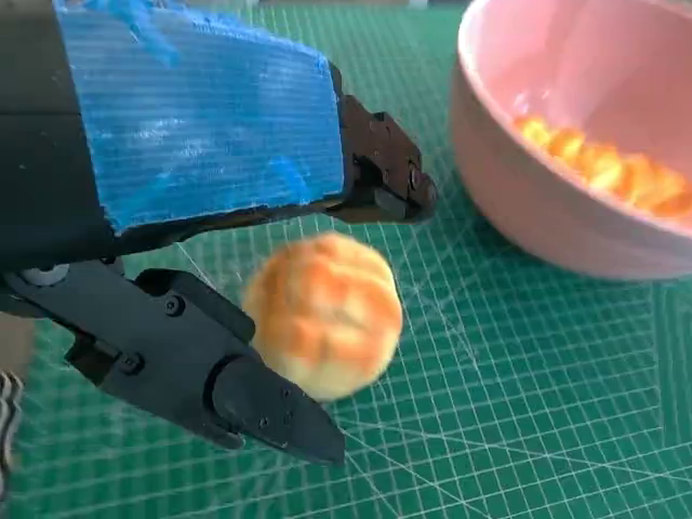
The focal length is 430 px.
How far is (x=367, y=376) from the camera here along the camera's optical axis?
0.14m

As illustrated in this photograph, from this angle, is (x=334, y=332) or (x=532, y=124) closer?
(x=334, y=332)

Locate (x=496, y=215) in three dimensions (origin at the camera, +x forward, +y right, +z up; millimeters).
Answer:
(200, 72, 22)

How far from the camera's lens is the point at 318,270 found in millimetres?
140

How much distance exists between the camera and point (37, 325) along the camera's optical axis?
0.598ft

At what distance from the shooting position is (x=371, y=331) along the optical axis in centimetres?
14.0

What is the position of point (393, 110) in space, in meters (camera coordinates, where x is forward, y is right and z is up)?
(0.285, 0.033, 0.102)

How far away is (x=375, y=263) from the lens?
0.15m

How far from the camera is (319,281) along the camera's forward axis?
0.452 ft

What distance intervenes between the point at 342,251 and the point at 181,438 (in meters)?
0.10

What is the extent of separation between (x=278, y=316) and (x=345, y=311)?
0.02m

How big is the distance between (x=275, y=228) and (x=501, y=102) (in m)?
0.16

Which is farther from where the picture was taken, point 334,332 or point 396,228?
point 396,228

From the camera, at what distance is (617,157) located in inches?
8.87

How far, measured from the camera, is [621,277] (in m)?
0.19

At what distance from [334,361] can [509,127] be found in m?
0.11
